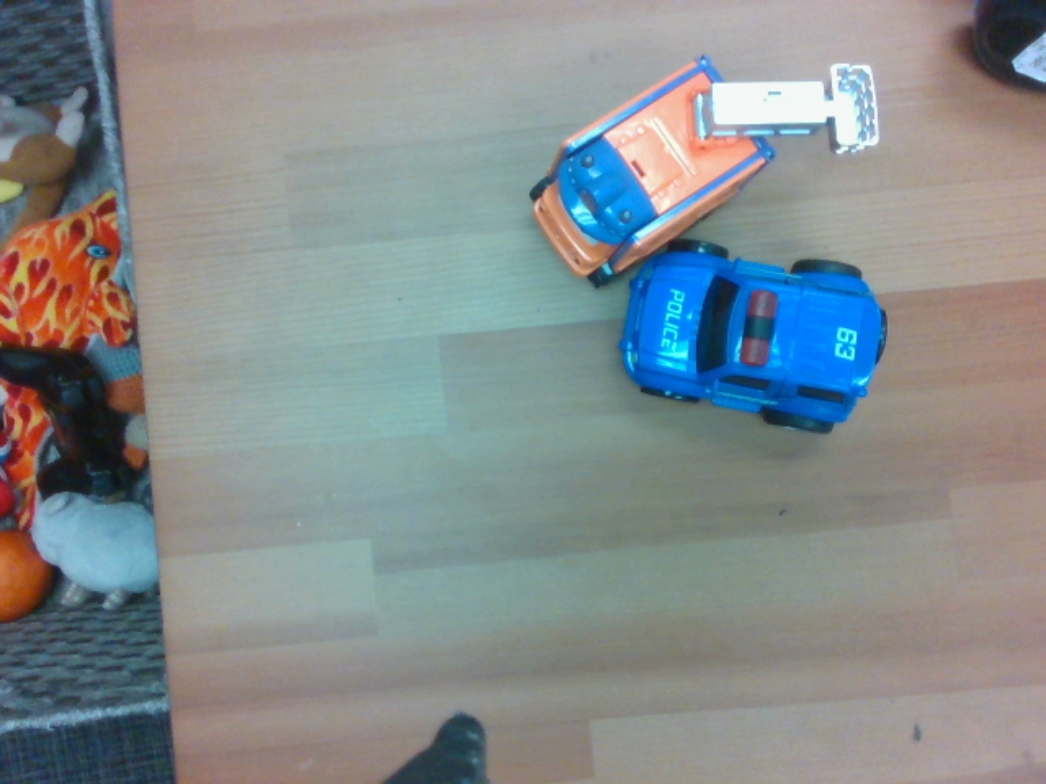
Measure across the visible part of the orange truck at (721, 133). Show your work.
Physical size ≈ 12.7 cm
Endpoints: (542, 228), (853, 65)
Apparent size = √((853 - 542)² + (228 - 65)²) = 351 px
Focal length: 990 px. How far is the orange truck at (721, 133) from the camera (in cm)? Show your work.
Distance = focal length × physical size / apparent size = 990 × 12.7 / 351 = 35.8 cm
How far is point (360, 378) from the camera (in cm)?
41.5
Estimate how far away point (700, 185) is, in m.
0.364
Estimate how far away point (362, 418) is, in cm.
41.4
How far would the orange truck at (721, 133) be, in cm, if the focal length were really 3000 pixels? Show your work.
Distance = focal length × physical size / apparent size = 3000 × 12.7 / 351 = 108.5 cm
